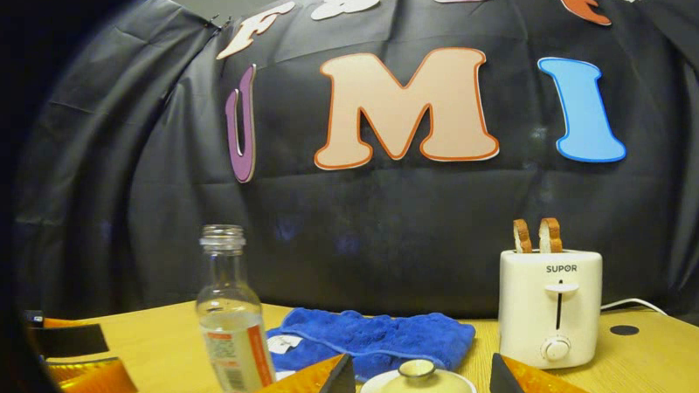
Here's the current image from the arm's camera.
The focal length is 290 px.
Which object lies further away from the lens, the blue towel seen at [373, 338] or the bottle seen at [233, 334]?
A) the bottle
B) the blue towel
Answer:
B) the blue towel
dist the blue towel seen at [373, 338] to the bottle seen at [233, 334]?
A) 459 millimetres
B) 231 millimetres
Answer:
B) 231 millimetres
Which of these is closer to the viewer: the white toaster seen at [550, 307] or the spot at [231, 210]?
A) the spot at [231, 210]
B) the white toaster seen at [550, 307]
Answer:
B) the white toaster seen at [550, 307]
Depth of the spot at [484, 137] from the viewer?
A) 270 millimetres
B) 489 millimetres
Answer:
B) 489 millimetres
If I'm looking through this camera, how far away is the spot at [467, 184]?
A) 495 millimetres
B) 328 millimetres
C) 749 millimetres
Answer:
A) 495 millimetres
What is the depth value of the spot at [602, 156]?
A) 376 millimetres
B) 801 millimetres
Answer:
A) 376 millimetres
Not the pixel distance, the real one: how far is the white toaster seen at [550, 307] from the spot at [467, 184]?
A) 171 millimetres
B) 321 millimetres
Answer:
B) 321 millimetres
